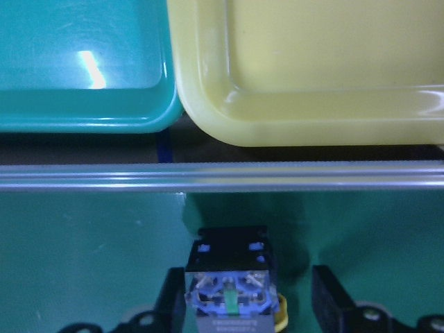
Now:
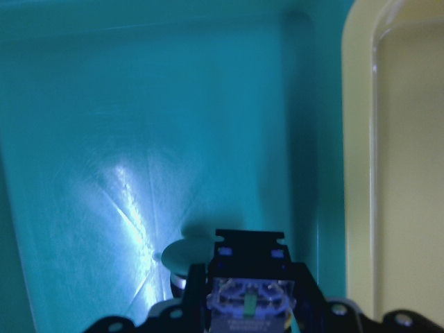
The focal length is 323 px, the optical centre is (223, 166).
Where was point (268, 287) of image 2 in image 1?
moved
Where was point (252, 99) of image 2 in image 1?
out of view
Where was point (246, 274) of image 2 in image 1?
moved
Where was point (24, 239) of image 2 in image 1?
out of view
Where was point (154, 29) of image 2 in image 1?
out of view
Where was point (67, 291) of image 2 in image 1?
out of view
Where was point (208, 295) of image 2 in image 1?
on the gripper
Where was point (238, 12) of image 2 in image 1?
out of view
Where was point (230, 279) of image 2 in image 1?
moved
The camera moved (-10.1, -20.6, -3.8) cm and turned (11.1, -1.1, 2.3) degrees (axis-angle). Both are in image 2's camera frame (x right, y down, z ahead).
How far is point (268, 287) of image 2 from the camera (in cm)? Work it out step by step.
In image 1: it moved, so can't triangulate
Depth ~ 12.7 cm
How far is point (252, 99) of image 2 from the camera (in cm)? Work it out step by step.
In image 1: out of view, so can't triangulate
Depth ~ 19.2 cm
